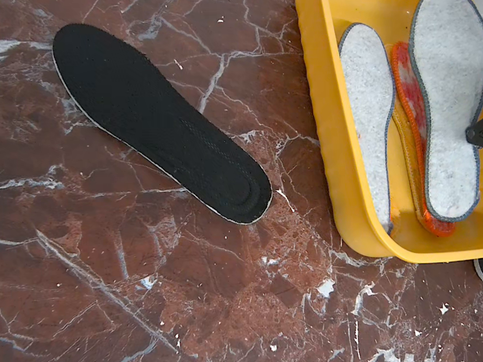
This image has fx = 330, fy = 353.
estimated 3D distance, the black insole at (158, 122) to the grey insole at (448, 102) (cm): 31.8
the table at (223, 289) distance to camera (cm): 28.9
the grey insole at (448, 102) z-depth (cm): 36.7
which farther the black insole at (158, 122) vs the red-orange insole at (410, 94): red-orange insole
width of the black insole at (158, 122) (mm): 67
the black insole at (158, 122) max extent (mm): 237
